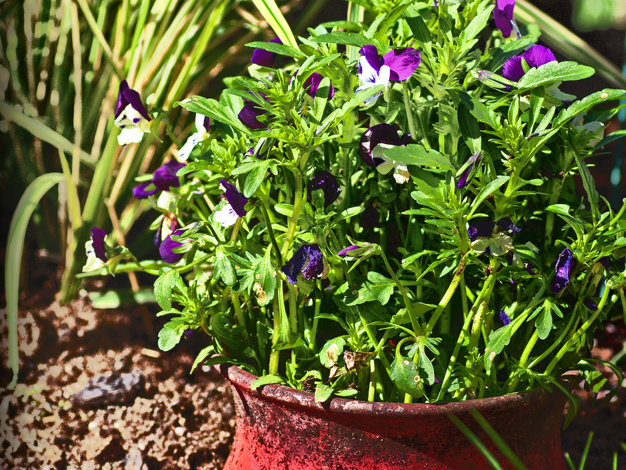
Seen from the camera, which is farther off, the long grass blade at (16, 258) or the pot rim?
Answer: long grass blade
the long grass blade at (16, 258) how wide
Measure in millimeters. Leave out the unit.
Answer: 8
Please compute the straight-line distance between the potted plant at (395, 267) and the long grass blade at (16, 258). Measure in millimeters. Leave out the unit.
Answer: 209
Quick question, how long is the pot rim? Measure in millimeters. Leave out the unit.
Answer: 150
